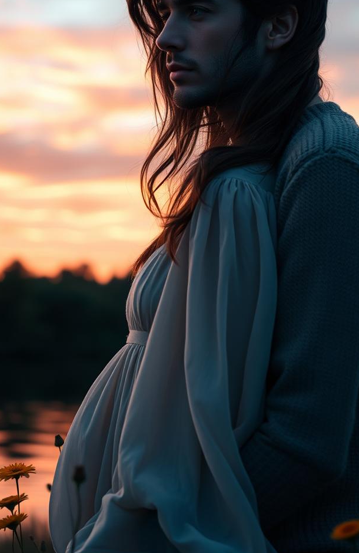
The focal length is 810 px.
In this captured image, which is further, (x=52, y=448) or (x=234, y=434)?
(x=52, y=448)

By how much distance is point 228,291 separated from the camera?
4.40 feet

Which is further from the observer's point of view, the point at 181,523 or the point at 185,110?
the point at 185,110

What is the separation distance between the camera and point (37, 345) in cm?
5780

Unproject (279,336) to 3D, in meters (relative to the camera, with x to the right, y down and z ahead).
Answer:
(0.16, 0.10, 1.33)

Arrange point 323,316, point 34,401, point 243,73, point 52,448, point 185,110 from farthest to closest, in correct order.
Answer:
point 34,401, point 52,448, point 185,110, point 243,73, point 323,316

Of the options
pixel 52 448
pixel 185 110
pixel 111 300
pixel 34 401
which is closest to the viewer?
pixel 185 110

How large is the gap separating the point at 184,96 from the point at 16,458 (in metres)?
15.2

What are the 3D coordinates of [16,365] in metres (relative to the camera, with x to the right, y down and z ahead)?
(-10.52, 5.74, 52.57)

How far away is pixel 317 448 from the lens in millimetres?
1235

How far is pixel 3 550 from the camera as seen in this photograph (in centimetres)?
602

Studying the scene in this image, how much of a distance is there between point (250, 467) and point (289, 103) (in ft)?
2.23

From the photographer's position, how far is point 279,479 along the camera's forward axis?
4.12 feet

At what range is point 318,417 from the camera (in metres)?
1.24

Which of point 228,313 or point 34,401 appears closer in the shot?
point 228,313

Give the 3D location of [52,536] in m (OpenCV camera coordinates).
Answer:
(-0.25, 0.51, 1.62)

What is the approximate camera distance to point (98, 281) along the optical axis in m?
72.3

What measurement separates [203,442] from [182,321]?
9.0 inches

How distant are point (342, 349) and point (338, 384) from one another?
2.1 inches

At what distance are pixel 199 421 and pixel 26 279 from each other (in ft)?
211

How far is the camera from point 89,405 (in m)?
1.69

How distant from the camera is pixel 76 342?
5797 cm

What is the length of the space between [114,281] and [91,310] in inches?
111
